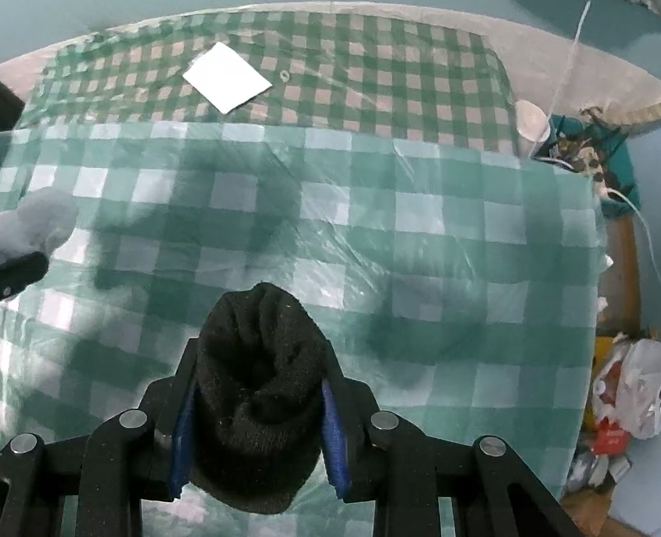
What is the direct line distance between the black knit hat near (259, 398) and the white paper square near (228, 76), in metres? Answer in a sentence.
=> The real-world distance between the black knit hat near (259, 398) and the white paper square near (228, 76) is approximately 0.722m.
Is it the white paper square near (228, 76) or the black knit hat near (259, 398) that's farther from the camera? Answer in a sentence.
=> Seen from the camera, of the white paper square near (228, 76) and the black knit hat near (259, 398) the further one is the white paper square.
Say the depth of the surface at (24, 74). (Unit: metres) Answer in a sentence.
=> The distance from the camera to the surface at (24, 74) is 0.743m.
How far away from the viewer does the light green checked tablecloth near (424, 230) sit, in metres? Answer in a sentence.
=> The camera depth at the light green checked tablecloth near (424, 230) is 0.252m.
